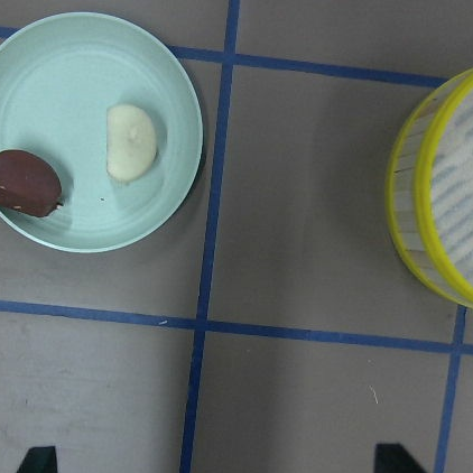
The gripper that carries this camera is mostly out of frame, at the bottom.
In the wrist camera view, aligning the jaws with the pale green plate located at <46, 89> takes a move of 5 in to the left and 7 in up.
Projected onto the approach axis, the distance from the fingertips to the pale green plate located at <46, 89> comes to 12 in.
